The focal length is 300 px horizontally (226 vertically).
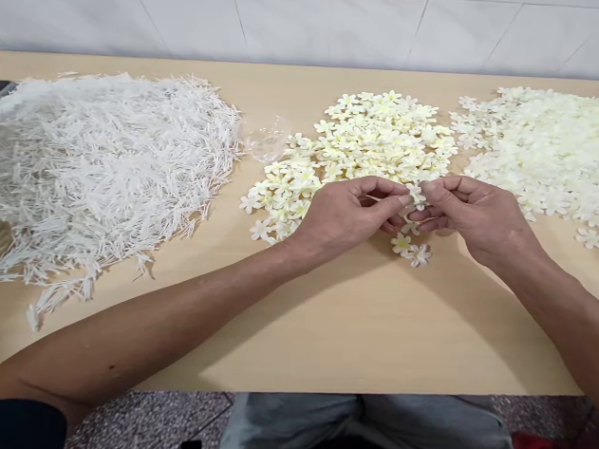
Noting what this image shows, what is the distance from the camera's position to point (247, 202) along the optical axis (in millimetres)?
393

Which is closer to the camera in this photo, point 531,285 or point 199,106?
point 531,285

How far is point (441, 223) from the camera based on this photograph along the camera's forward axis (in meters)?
0.33

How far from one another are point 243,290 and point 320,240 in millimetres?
84

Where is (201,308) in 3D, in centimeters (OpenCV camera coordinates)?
(-7.6, 8.5, 28.0)

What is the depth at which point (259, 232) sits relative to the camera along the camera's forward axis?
0.38 m

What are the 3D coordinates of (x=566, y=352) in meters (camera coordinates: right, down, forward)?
(0.238, 0.149, 0.276)

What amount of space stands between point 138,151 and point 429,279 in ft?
1.31

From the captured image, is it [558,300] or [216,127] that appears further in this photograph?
[216,127]

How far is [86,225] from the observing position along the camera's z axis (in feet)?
1.20

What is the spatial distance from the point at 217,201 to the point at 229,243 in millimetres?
75

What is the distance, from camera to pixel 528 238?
255mm

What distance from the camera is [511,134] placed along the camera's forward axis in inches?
15.22

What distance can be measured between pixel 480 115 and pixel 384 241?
1.071 ft

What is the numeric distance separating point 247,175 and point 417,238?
24.6 centimetres

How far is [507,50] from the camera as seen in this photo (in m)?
0.42

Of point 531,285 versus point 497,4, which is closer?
point 531,285

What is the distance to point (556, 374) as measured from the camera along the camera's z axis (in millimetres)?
312

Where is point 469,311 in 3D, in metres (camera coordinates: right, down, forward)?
(0.182, 0.121, 0.332)

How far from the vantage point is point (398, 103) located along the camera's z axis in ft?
1.41

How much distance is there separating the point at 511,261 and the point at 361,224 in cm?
13.9
